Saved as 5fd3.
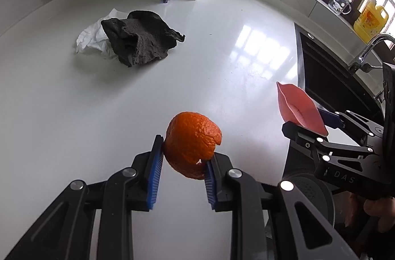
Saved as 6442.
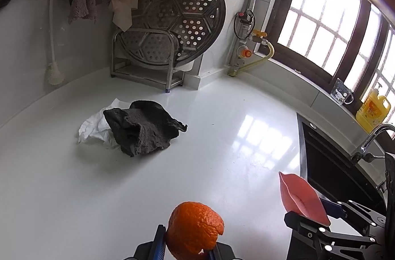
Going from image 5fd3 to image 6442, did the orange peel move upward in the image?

No

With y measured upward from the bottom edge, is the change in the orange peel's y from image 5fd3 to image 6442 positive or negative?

Negative

